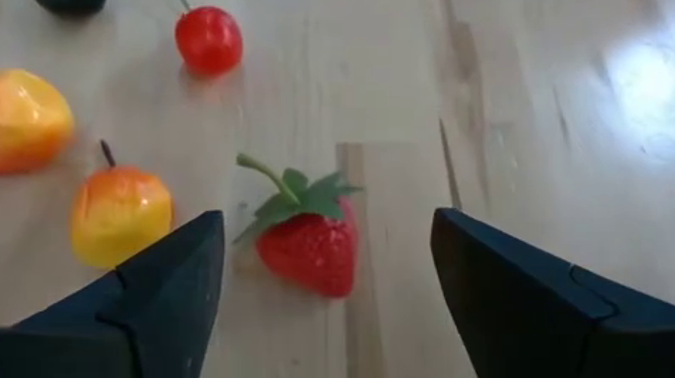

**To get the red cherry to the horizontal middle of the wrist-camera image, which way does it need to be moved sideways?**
Right.

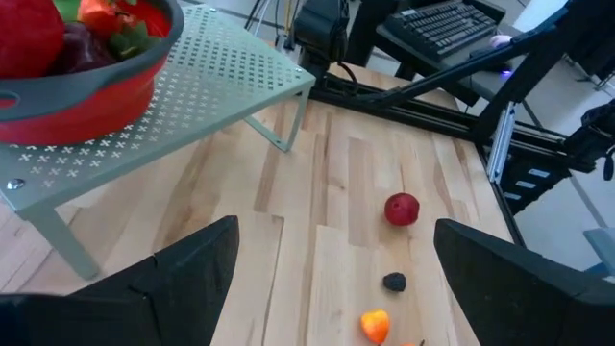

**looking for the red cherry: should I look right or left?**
Right.

